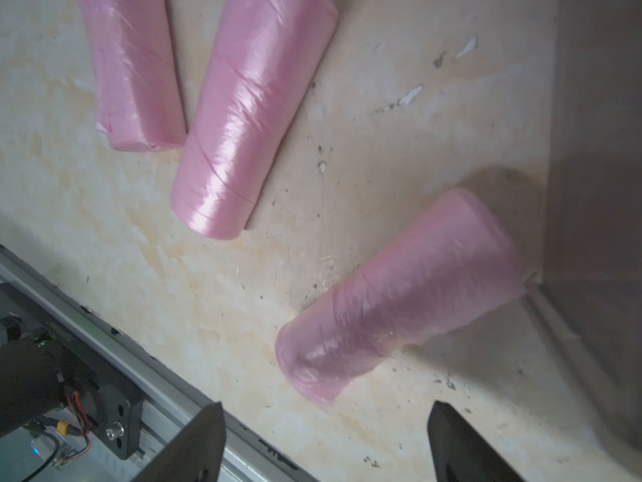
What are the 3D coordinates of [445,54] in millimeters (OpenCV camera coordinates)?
(44, -61, 96)

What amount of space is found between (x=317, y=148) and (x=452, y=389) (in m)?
0.115

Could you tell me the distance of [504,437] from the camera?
0.107 meters

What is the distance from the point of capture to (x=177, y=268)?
17.4cm

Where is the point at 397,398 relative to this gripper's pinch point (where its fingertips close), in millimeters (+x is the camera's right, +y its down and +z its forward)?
(33, 15, 32)

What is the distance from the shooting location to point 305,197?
12.8 cm

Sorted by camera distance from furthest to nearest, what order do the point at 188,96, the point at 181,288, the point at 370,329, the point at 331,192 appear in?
the point at 181,288, the point at 188,96, the point at 331,192, the point at 370,329

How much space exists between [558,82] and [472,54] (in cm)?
2.8

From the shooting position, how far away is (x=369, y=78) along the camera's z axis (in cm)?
10.8

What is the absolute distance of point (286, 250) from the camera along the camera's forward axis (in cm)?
13.7

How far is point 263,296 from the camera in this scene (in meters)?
0.149

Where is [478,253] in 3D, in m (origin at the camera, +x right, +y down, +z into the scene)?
(0.046, 0.004, 0.077)

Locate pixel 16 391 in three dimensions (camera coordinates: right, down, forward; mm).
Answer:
(-225, 103, 201)

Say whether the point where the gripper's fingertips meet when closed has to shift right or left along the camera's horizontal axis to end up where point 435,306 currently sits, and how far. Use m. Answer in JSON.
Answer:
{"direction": "right", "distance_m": 0.034}

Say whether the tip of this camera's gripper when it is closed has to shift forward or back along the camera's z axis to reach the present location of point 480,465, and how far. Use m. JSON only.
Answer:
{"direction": "back", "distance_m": 0.032}

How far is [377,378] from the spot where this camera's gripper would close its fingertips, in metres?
0.043

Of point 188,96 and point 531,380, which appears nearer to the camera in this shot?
point 531,380

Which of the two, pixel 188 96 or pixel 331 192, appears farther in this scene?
pixel 188 96

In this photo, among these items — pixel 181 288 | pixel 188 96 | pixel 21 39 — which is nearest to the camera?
pixel 188 96

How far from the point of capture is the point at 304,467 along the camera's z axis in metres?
0.157

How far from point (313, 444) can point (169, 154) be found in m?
0.176

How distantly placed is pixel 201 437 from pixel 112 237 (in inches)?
6.91

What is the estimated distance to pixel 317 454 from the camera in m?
0.152

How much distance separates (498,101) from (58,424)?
376 mm

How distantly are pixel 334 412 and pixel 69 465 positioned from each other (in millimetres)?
349

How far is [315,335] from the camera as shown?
108 millimetres

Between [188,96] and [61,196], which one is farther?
[61,196]
